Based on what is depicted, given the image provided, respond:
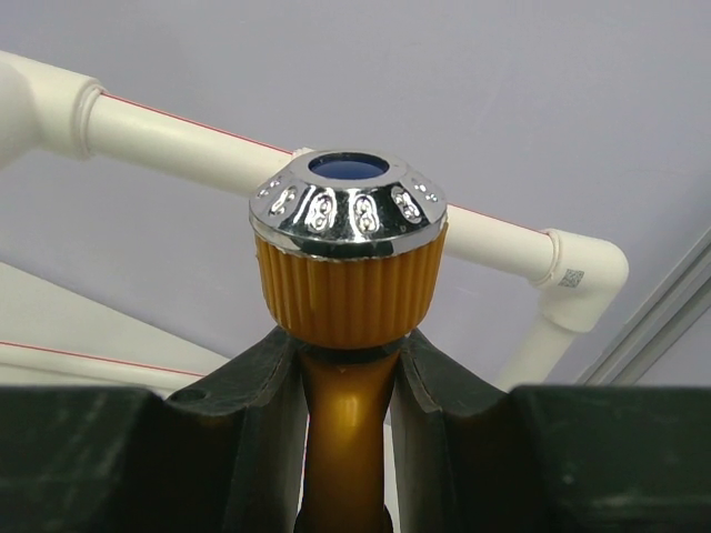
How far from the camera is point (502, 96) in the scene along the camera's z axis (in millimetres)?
380

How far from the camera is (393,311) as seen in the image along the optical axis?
0.089 metres

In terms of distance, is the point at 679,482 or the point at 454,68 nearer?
the point at 679,482

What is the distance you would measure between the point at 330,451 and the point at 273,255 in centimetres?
4.9

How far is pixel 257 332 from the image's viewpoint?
57.4cm

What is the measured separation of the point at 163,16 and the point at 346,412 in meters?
0.447

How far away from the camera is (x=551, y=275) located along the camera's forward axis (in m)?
0.205

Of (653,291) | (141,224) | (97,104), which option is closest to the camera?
(97,104)

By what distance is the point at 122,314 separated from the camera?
60.1 centimetres

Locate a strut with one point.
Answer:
[667, 317]

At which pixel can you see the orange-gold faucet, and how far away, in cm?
(350,283), 8.2 cm

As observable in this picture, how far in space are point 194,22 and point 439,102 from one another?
241 millimetres

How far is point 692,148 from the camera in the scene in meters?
0.368

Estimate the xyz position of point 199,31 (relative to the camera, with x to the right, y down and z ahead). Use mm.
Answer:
(-149, -222, 407)

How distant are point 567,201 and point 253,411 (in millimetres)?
417

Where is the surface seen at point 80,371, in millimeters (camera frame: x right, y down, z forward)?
(-324, 123, 504)

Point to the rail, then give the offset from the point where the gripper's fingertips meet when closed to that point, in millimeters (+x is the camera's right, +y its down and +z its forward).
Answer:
(190, 138), offset (-62, -68, 20)

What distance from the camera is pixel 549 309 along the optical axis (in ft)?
0.741

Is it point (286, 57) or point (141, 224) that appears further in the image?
point (141, 224)

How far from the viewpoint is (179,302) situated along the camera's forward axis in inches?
22.77
